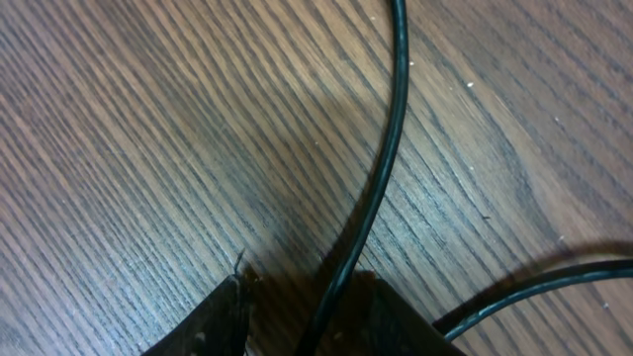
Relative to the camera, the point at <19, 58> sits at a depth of 10.3 centimetres.
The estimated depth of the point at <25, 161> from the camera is 10.2 centimetres.
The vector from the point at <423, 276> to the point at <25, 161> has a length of 13.2 centimetres.
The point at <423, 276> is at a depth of 9.9 centimetres.
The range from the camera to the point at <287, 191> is 10.0 centimetres.
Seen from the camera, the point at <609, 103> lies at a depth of 9.9 centimetres.
